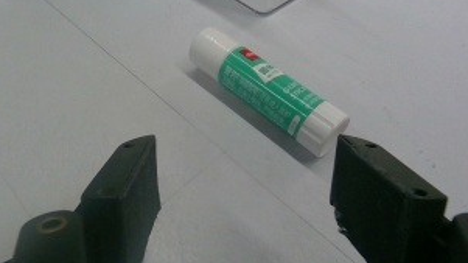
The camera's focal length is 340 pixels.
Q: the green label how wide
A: Roughly 22mm.
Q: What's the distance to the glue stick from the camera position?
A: Roughly 165mm.
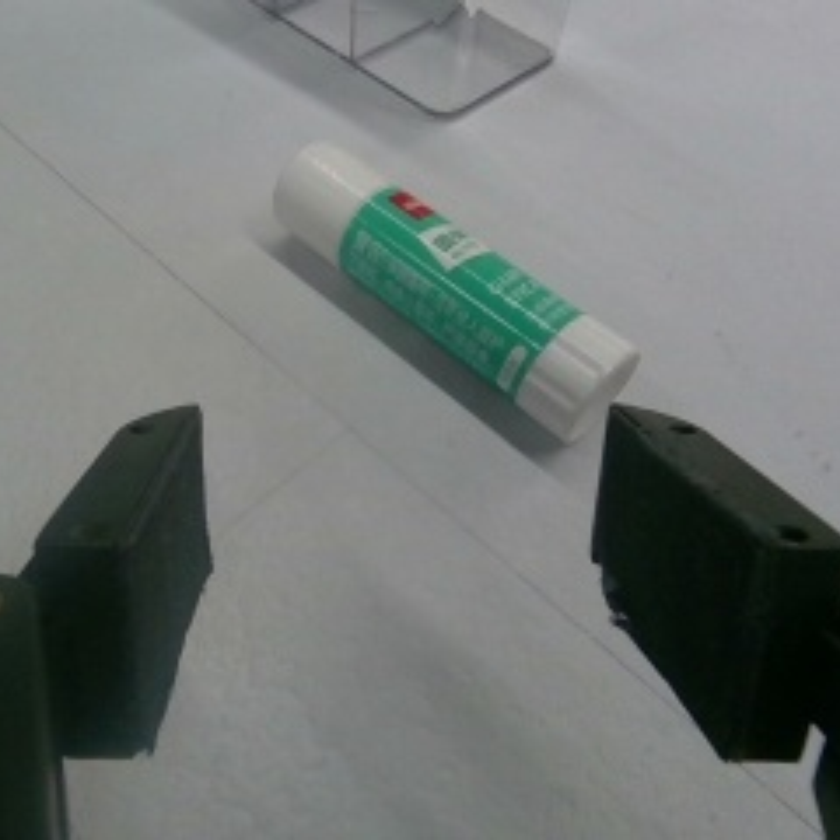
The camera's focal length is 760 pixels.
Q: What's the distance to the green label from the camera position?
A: Roughly 174mm.
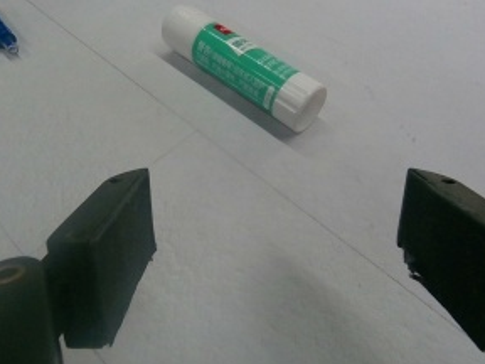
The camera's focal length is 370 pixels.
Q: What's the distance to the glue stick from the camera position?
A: Roughly 171mm.
